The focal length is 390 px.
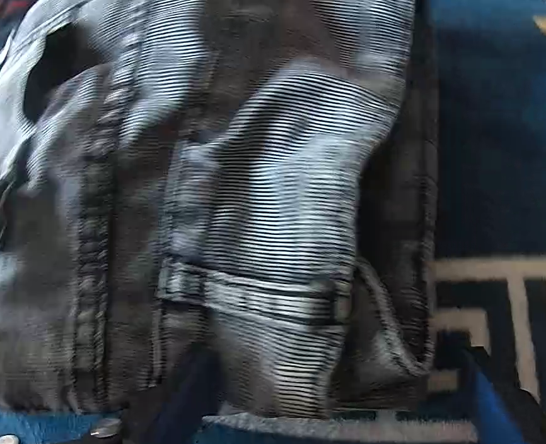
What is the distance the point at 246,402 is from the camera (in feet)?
0.336

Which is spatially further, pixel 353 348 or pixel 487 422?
pixel 353 348

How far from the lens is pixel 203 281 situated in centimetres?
11.0

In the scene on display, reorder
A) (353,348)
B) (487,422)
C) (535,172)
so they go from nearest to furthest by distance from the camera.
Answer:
(487,422)
(353,348)
(535,172)

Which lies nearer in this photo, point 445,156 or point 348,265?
point 348,265

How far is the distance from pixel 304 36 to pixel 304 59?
10 mm

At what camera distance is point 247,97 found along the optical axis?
115 mm

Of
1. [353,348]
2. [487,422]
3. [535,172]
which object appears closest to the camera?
[487,422]

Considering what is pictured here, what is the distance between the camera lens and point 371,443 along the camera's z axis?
0.323 feet

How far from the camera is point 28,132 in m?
0.121

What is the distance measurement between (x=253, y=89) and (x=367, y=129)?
0.125ft

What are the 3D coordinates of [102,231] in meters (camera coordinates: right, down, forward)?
(-0.054, 0.002, 0.114)

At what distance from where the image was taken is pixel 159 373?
0.359 feet

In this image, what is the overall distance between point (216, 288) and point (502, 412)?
0.081 meters

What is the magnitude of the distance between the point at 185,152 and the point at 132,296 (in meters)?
0.046

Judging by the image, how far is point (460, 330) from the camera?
107 mm

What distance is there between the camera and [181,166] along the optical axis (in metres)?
0.115

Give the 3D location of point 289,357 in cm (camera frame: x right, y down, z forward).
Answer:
(0.4, 3.5, 9.6)

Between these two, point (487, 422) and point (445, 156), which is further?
point (445, 156)

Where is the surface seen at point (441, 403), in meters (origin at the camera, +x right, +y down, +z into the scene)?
(0.049, 0.054, 0.098)

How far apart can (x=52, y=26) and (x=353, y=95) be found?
0.444 feet

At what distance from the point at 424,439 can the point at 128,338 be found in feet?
0.309

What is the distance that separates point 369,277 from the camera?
10.2 centimetres
